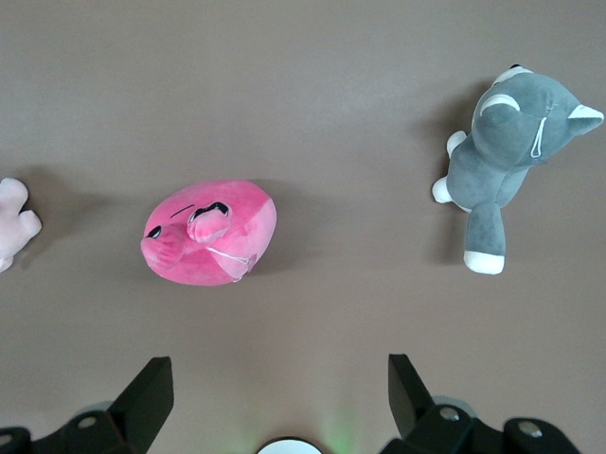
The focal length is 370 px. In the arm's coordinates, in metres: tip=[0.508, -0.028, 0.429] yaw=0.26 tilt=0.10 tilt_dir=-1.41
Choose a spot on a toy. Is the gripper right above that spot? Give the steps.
Toy: at (209, 232)
Where the gripper would land: (298, 207)
Offset right in the image ≈ -0.092 m
Offset up in the image ≈ 0.006 m (measured in the arm's xy plane; from this camera angle, the point appears below the landing spot)
Image right, in the arm's axes = (cos(yaw), sin(yaw)) = (cos(0.26), sin(0.26)) = (0.966, 0.257)
Image up, in the arm's axes = (-sin(yaw), cos(yaw)) = (-0.257, 0.966)
Move = offset right × image right + offset up × image up = -0.092 × (0.966, 0.257) + 0.006 × (-0.257, 0.966) = (-0.090, -0.018) m
New position = tip + move = (0.508, -0.028) + (-0.090, -0.018) = (0.418, -0.046) m
Distance to move = √((-0.090)² + (-0.018)²) = 0.092 m
Lined up (within 0.02 m)? 0.092 ≥ 0.02, so no
